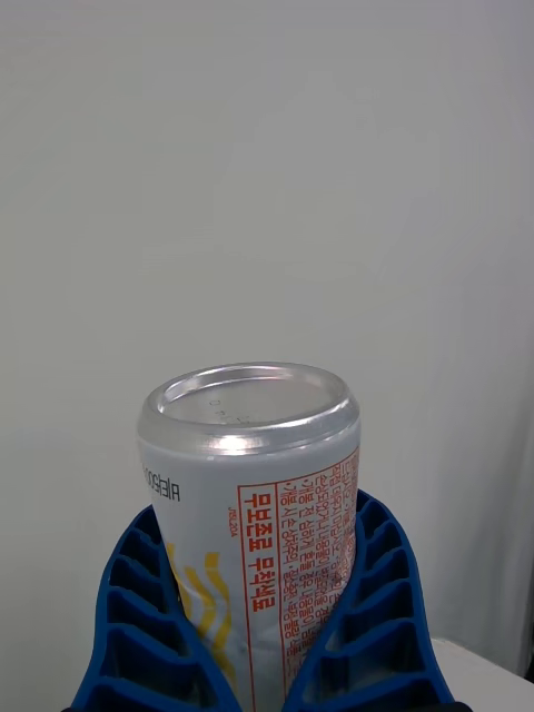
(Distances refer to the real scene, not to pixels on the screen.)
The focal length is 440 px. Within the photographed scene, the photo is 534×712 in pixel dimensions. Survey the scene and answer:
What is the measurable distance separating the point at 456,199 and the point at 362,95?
0.173 m

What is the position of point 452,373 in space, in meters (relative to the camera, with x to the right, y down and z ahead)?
(0.221, 0.018, 0.516)

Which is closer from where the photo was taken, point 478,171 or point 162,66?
point 162,66

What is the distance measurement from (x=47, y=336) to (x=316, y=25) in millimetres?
296

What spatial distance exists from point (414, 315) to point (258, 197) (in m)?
0.219

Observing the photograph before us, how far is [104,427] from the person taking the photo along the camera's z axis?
28.1cm

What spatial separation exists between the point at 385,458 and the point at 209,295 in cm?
27.4

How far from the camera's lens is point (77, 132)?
9.73 inches

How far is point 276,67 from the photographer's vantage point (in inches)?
12.14

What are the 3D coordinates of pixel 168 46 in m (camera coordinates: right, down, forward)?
(-0.059, -0.191, 0.265)

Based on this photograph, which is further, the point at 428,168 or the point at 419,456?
the point at 419,456

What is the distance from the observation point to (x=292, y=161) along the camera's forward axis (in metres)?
0.328

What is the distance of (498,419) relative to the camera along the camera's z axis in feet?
2.027

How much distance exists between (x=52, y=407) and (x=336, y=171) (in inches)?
10.91

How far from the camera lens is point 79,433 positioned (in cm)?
27.4

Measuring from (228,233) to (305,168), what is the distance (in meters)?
0.088

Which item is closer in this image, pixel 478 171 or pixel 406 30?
pixel 406 30

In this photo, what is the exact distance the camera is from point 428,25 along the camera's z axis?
15.51 inches

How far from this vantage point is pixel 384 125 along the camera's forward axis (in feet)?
1.243

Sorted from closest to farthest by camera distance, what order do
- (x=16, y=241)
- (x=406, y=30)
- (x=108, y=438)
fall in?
1. (x=16, y=241)
2. (x=108, y=438)
3. (x=406, y=30)

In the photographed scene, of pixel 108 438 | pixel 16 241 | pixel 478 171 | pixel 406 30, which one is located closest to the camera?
pixel 16 241

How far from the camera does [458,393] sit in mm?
534

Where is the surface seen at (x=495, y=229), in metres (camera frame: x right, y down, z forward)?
(0.281, -0.157, 0.529)
